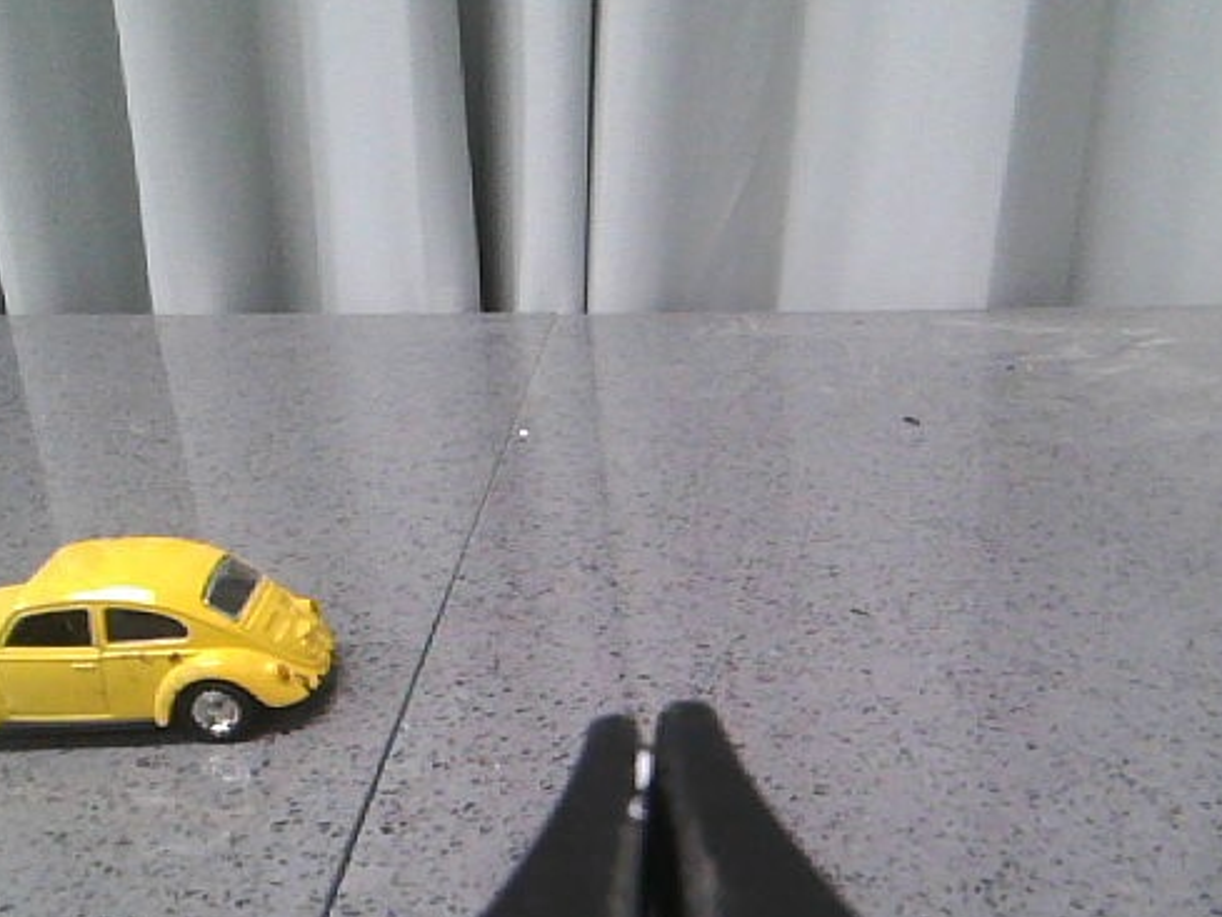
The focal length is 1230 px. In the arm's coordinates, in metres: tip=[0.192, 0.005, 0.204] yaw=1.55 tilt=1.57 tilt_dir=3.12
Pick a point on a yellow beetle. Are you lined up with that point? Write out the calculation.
Yellow beetle: at (141, 630)
Going straight down, the gripper lands: below the picture
Offset right in the picture ≈ -0.130 m
Offset up in the picture ≈ 0.167 m
Picture right, in the arm's axes = (cos(yaw), sin(yaw)) = (cos(1.55), sin(1.55)) = (0.021, 1.000)
Picture up, in the arm's axes = (-sin(yaw), cos(yaw)) = (-1.000, 0.021)
Move = offset right × picture right + offset up × picture up = -0.130 × (0.021, 1.000) + 0.167 × (-1.000, 0.021) = (-0.170, -0.126) m
Goal = tip + move = (0.192, 0.005) + (-0.170, -0.126) = (0.022, -0.121) m
Length of the move = √((-0.170)² + (-0.126)²) = 0.212 m
Lined up (within 0.02 m)? 0.212 ≥ 0.02, so no
